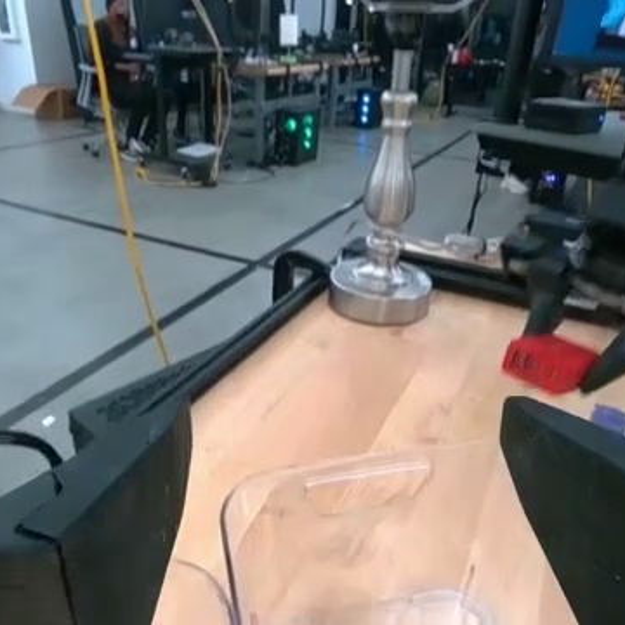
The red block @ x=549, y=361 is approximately 5.1 cm in width.
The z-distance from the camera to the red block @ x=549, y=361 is 37.6 cm.
